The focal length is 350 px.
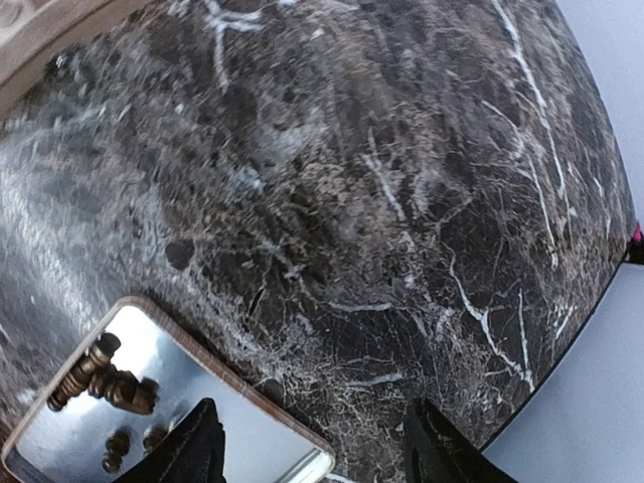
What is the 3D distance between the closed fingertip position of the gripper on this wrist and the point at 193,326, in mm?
107

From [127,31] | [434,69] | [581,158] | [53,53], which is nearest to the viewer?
[53,53]

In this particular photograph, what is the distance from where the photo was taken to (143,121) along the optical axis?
16.3cm

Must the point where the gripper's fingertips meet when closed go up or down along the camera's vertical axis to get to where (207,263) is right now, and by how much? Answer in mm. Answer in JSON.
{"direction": "up", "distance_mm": 41}

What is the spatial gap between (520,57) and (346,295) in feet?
0.86

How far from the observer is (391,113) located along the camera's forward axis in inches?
8.07

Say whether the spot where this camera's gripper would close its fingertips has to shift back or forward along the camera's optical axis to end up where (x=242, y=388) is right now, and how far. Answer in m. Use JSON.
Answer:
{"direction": "forward", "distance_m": 0.086}

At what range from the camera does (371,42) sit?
198 mm

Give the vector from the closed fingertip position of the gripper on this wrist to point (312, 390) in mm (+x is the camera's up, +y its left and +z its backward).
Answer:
(-40, 0, -107)

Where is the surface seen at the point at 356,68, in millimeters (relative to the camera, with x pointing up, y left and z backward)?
(108, -28, -196)

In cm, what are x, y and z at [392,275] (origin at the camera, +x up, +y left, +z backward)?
(-2.1, -5.0, -21.1)

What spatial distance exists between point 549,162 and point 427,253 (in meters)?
0.16

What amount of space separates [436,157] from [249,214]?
12.8cm

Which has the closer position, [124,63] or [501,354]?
[124,63]

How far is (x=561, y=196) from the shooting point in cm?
26.3

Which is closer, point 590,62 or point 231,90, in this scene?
point 231,90

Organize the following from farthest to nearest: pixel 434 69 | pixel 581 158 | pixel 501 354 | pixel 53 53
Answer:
pixel 581 158, pixel 501 354, pixel 434 69, pixel 53 53

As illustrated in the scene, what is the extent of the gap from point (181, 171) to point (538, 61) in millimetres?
325

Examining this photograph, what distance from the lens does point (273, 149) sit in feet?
0.61

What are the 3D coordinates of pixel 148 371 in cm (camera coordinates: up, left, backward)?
(-7.3, 9.3, -17.0)

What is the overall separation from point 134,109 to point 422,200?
0.18m

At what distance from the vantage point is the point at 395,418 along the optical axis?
221 mm

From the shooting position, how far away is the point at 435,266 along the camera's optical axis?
221mm

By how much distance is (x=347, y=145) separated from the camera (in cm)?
19.7

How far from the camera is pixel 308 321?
0.20 metres

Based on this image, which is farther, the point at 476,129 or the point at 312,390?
the point at 476,129

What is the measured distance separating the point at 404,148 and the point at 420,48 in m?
0.08
